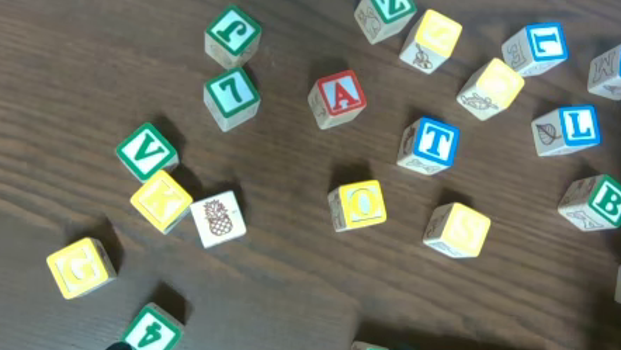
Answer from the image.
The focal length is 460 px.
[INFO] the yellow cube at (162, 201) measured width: 1.3 in
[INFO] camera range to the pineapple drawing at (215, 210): 11.9 in
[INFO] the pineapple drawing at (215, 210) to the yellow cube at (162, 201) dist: 1.4 in
